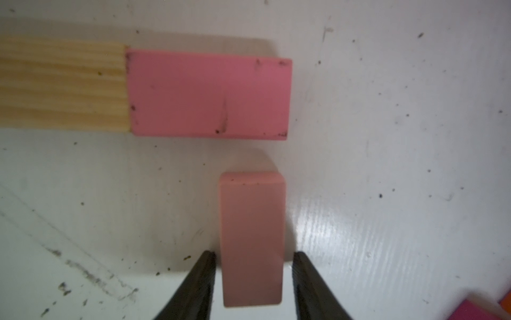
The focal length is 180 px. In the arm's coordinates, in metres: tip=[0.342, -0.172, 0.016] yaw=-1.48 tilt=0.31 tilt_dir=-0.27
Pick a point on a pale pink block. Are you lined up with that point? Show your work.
Pale pink block: pixel (251, 192)
Where the gripper would land: (254, 260)
Gap right in the image: about -0.003 m
Gap up in the image: about 0.040 m
Image right, in the arm's axes = (cos(yaw), sin(yaw)) = (cos(-1.48), sin(-1.48)) = (0.091, -0.996)
Image up, in the arm's axes = (-sin(yaw), cos(yaw)) = (0.996, 0.091)
Move = gap right * image right + gap up * image up = -0.003 * (0.091, -0.996) + 0.040 * (0.996, 0.091) = (0.040, 0.007) m
Target = tip + move = (0.342, -0.172) + (0.040, 0.007) = (0.382, -0.165) m
Distance to move = sqrt(0.040^2 + 0.007^2) = 0.041 m
Lined up (within 0.02 m)? 0.041 >= 0.02, so no
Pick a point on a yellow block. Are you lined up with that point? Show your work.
Yellow block: pixel (62, 79)
Where the gripper would land: (254, 260)
Gap right in the image: about -0.069 m
Gap up in the image: about 0.082 m
Image right, in the arm's axes = (cos(yaw), sin(yaw)) = (cos(-1.48), sin(-1.48)) = (0.091, -0.996)
Image up, in the arm's axes = (-sin(yaw), cos(yaw)) = (0.996, 0.091)
Move = gap right * image right + gap up * image up = -0.069 * (0.091, -0.996) + 0.082 * (0.996, 0.091) = (0.075, 0.076) m
Target = tip + move = (0.342, -0.172) + (0.075, 0.076) = (0.417, -0.096) m
Distance to move = sqrt(0.075^2 + 0.076^2) = 0.107 m
Lined up (within 0.02 m)? 0.107 >= 0.02, so no
